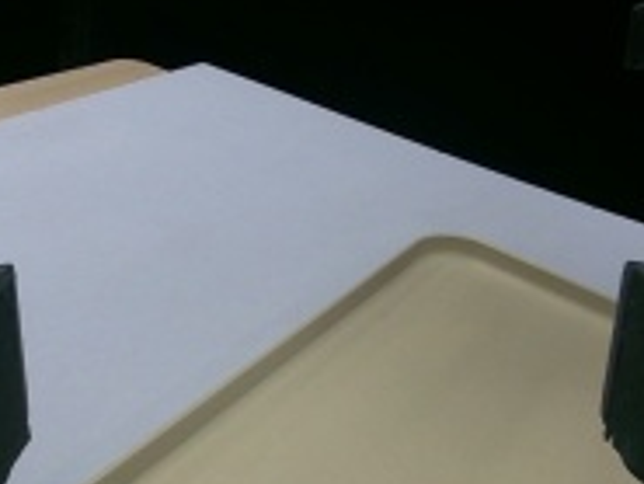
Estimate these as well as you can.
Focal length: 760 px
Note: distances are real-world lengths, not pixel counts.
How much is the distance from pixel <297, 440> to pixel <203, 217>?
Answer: approx. 7.7 inches
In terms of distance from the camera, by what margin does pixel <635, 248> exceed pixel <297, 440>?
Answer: approx. 9.0 inches
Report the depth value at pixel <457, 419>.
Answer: approx. 13.8 inches
